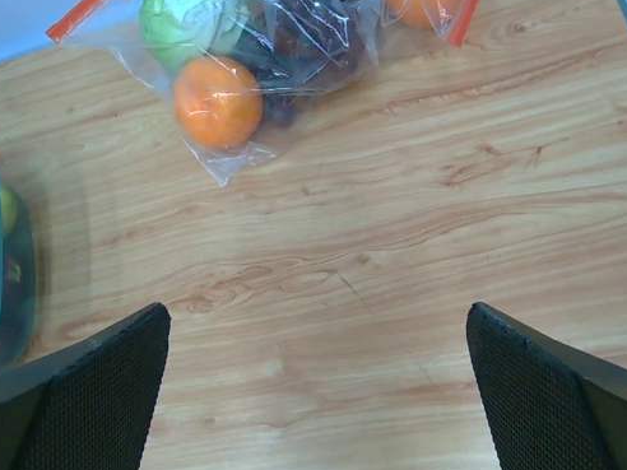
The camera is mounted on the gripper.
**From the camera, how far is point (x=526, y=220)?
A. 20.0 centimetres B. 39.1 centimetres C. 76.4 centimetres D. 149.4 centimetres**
B

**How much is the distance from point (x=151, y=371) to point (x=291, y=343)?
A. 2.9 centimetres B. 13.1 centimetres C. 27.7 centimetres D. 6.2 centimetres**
C

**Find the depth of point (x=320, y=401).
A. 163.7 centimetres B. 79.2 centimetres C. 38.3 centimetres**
C

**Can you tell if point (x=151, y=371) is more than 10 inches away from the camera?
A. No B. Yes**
A

